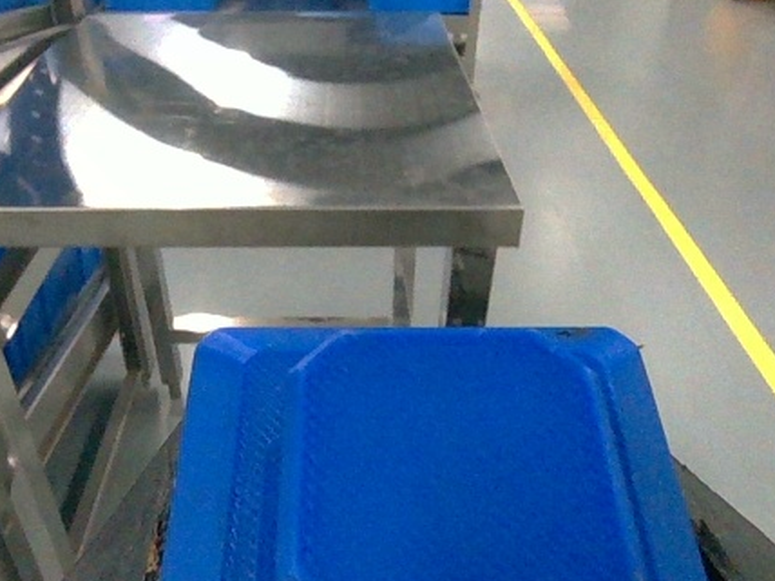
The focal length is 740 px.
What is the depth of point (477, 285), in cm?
64.4
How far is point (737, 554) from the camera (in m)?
0.069
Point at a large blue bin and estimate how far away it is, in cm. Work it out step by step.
Position in the image: (435, 502)
Endpoints: (172, 502), (683, 502)
Apparent span = 683 - 172 = 511 px
Physical span ≈ 4.7 cm
Distance from the camera = focal length · physical span / apparent span = 740 · 4.7 / 511 = 6.8 cm
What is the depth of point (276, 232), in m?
0.623
